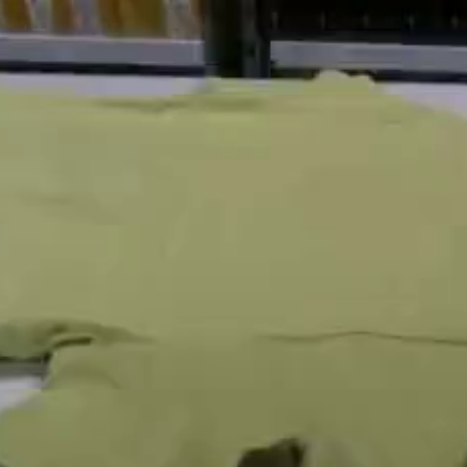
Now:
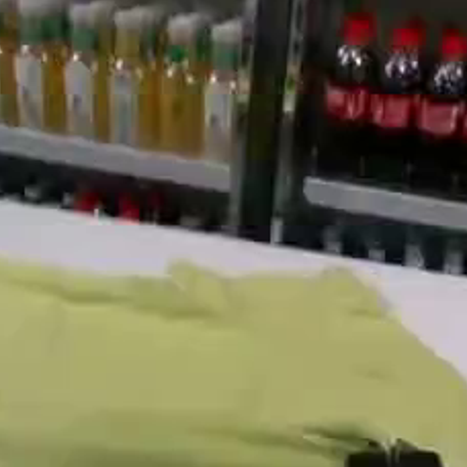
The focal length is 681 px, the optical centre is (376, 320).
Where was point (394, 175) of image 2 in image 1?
[353, 26]
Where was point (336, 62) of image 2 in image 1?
out of view
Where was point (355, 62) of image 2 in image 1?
out of view
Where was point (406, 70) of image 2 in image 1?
out of view
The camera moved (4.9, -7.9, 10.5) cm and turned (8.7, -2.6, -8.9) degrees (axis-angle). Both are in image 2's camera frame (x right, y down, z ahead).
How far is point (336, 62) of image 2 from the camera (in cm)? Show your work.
In image 1: out of view, so can't triangulate
Depth: about 101.3 cm
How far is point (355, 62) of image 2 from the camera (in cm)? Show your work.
In image 1: out of view, so can't triangulate
Depth: about 101.2 cm
